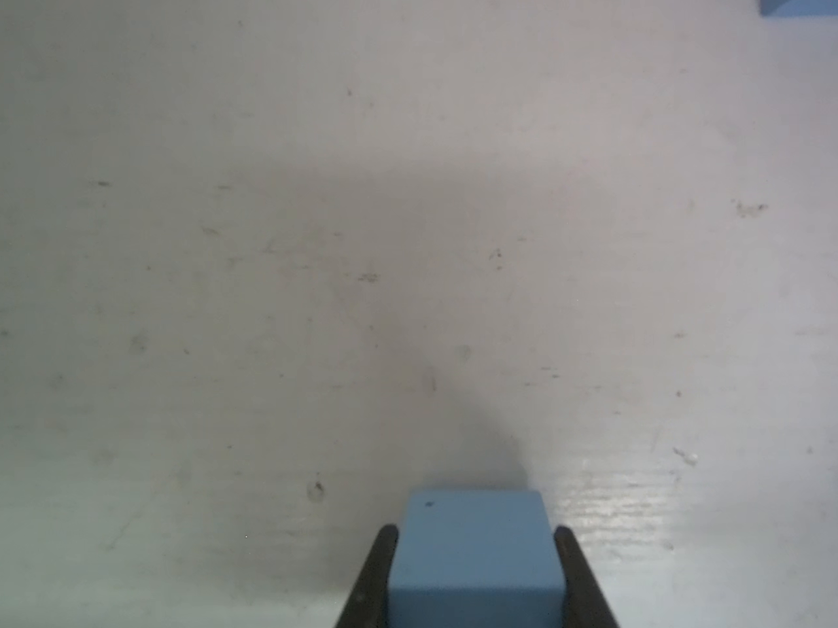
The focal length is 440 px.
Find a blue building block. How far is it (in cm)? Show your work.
Position in the image: (474, 574)
Edge pixels: (388, 594), (563, 596)
Apparent span = √((563 - 388)² + (596 - 594)²) = 175 px
Real span ≈ 2.9 cm
Distance = focal length × real span / apparent span = 440 × 2.9 / 175 = 7.3 cm
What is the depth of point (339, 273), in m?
0.10
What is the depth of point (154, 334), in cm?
9.6
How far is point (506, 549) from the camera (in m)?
0.08
